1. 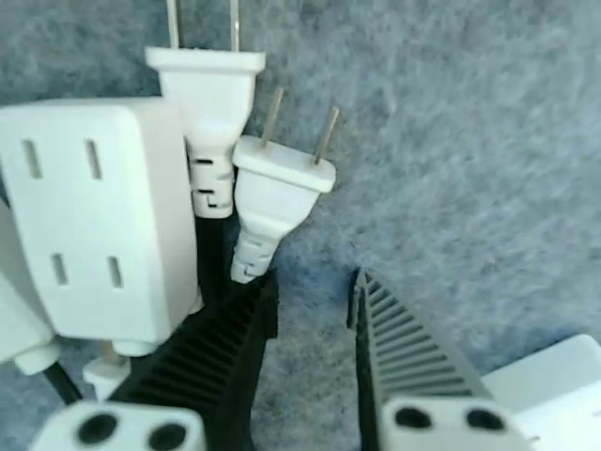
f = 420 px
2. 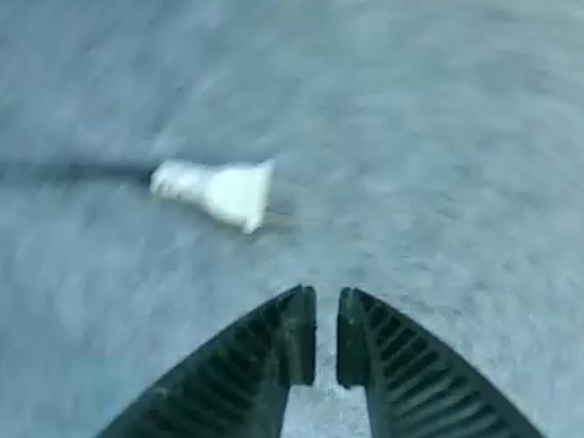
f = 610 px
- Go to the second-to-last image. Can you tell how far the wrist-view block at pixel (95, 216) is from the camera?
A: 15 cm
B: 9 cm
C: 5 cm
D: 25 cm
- B
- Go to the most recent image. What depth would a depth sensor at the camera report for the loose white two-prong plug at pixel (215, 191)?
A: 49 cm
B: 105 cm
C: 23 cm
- C
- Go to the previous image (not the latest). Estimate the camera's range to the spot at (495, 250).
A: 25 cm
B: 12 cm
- B
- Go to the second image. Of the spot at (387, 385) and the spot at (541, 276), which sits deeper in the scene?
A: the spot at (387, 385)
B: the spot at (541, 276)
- B
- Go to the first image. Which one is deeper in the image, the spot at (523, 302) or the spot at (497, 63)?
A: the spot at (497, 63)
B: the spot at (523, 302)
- B
